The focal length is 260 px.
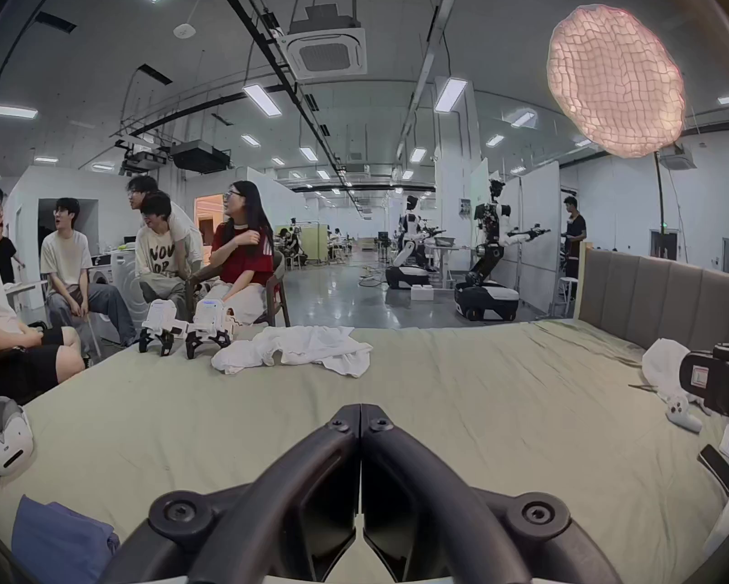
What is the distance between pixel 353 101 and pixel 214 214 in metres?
4.964

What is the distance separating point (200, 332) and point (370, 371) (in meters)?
0.563

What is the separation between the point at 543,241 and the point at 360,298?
2.570 metres

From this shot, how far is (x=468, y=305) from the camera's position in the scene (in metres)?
2.572

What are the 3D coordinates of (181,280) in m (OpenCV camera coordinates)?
(-1.276, -0.085, 1.502)

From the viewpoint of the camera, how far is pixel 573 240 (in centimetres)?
306.4

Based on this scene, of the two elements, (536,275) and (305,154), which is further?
(305,154)

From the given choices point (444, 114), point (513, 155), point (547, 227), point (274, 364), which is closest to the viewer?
point (274, 364)

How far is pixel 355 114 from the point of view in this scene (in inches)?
240.33

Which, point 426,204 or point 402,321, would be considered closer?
point 402,321

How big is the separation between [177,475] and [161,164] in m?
8.264

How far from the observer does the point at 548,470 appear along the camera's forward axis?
284 mm

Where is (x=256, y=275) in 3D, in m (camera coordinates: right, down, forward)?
(-0.598, -0.092, 1.348)

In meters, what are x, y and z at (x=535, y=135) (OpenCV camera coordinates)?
(5.263, -4.779, 5.824)

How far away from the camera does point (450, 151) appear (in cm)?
546.2

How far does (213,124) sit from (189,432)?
26.386 ft

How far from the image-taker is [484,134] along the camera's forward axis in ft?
19.594

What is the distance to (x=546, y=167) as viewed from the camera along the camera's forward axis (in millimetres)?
2282

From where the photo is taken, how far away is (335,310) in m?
3.161

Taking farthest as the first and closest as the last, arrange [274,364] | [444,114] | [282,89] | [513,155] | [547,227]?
[513,155]
[444,114]
[282,89]
[547,227]
[274,364]

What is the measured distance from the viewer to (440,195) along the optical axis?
5722 millimetres

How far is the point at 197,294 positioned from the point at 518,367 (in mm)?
1660

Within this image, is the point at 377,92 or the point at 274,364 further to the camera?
the point at 377,92
